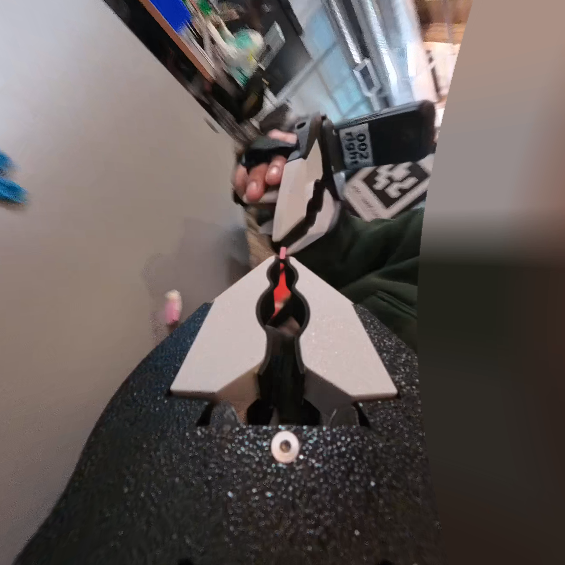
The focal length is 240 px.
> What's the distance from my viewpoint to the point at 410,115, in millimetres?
192
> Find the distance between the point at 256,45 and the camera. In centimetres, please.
225.6
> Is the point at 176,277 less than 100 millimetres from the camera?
No.
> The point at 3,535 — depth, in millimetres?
72
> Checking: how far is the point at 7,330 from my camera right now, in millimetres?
98
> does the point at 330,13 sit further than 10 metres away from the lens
No.
